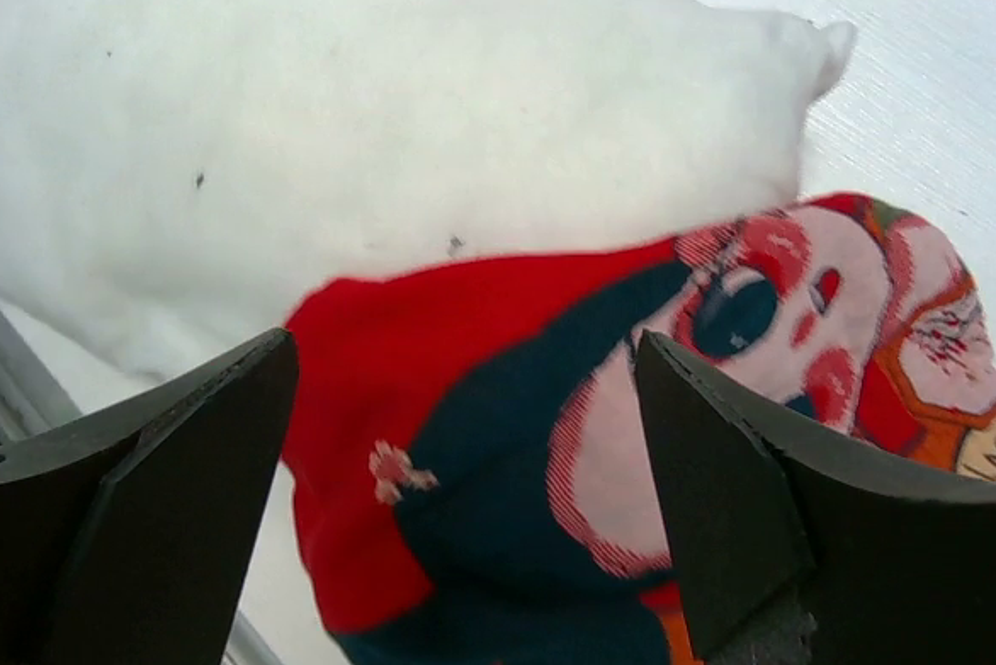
- the pillowcase at 493,417/the pillow at 374,77 closer to jaws: pillowcase
